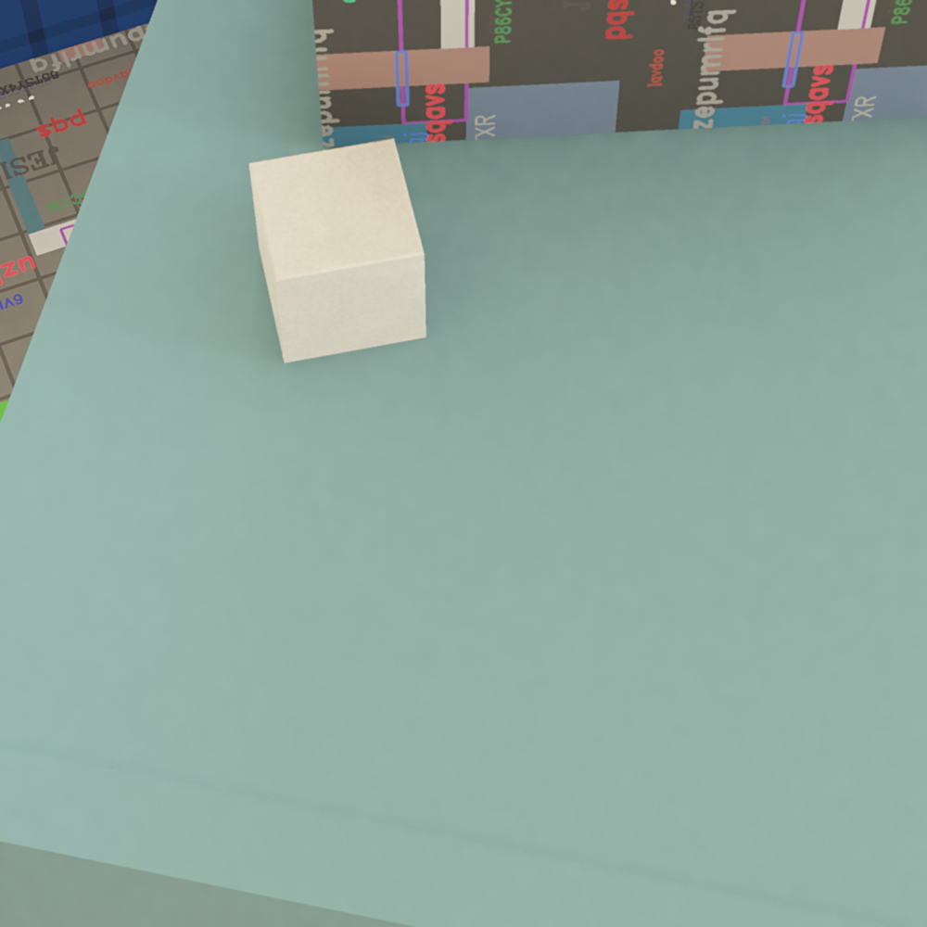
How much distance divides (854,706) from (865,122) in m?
0.12

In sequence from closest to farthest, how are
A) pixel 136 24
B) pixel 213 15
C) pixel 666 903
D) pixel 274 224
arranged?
1. pixel 666 903
2. pixel 274 224
3. pixel 213 15
4. pixel 136 24

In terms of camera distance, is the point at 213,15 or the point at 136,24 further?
the point at 136,24

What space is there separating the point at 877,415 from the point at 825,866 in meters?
0.08

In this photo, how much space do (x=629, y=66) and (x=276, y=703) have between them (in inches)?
5.14

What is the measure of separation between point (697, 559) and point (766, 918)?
0.205 feet

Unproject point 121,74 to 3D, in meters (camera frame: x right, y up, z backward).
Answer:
(-0.171, 0.194, -1.202)

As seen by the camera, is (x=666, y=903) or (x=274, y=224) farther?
(x=274, y=224)

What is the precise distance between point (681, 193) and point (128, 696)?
137 millimetres

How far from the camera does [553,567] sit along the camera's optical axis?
39.4 cm

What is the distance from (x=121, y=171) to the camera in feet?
1.43

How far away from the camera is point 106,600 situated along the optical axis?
1.283ft

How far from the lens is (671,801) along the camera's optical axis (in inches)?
14.68

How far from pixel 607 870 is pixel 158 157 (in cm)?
15.8

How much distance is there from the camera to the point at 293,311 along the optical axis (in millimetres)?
402

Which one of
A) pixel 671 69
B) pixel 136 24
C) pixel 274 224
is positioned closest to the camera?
pixel 274 224

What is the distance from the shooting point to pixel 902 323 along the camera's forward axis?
419 millimetres

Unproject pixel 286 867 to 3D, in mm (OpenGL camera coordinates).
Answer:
(-27, -62, -367)

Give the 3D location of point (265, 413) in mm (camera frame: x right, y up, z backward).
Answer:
(-34, 8, -410)

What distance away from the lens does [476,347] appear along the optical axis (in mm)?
417

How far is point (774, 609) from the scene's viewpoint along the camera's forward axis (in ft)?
1.28

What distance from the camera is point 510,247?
16.84 inches

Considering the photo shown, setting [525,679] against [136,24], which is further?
[136,24]
